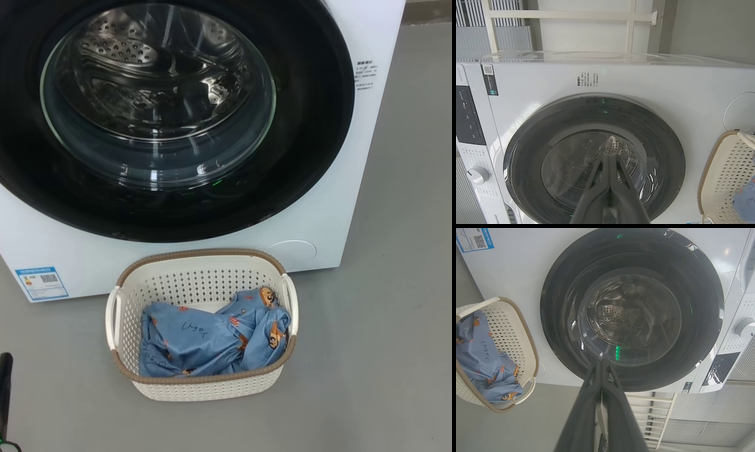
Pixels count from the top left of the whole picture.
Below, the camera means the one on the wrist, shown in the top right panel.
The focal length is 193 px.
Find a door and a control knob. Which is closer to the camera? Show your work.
Door: at (666, 156), depth: about 45.8 cm
Control knob: at (478, 175), depth: about 51.5 cm
Compare the depths: 45.8 < 51.5
Answer: door
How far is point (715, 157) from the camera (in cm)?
50.3
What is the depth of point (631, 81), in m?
0.41
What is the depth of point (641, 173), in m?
0.54
